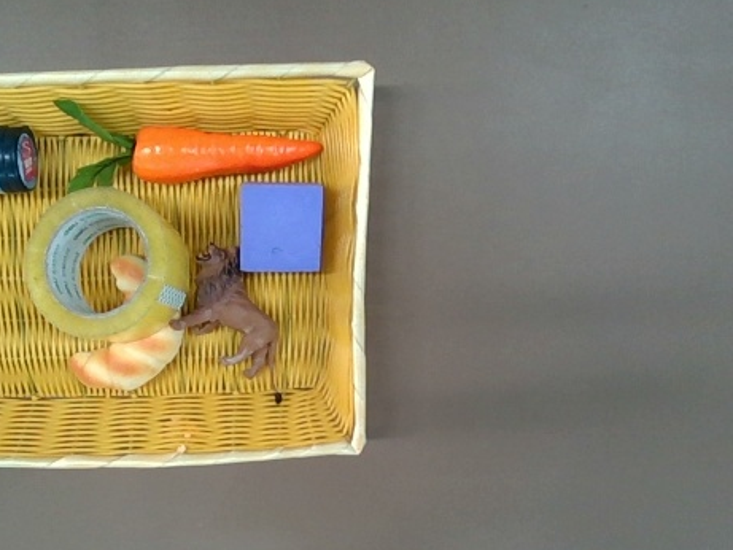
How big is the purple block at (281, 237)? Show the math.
Real size ≈ 6.3 cm
Endpoints: (281, 183), (281, 271)
Size in the image = 271 - 183 = 88 px
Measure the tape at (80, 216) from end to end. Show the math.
Real size ≈ 12.0 cm
Endpoints: (24, 264), (188, 264)
Size in the image = 188 - 24 = 164 px
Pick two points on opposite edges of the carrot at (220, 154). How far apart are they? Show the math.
Real size ≈ 13.7 cm
Endpoints: (134, 154), (315, 154)
Size in the image = 315 - 134 = 181 px
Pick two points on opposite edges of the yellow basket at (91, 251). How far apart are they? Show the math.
Real size ≈ 29.1 cm
Endpoints: (85, 73), (100, 464)
Size in the image = sqrt((100 - 85)^2 + (464 - 73)^2) = 391 px
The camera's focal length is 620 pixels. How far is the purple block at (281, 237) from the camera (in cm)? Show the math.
Depth = focal length * real size / size in the image = 620 * 6.3 / 88 = 44.4 cm
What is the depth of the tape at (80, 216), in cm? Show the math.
Depth = focal length * real size / size in the image = 620 * 12.0 / 164 = 45.4 cm
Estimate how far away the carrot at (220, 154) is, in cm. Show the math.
Depth = focal length * real size / size in the image = 620 * 13.7 / 181 = 46.9 cm
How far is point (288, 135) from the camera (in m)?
0.488
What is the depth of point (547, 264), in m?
0.525
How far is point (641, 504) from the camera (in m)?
0.590
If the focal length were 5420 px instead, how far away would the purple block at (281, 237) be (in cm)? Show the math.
Depth = focal length * real size / size in the image = 5420 * 6.3 / 88 = 388.0 cm
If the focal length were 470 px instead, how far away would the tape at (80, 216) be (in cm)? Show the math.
Depth = focal length * real size / size in the image = 470 * 12.0 / 164 = 34.4 cm
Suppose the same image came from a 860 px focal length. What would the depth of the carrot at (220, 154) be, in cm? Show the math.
Depth = focal length * real size / size in the image = 860 * 13.7 / 181 = 65.1 cm
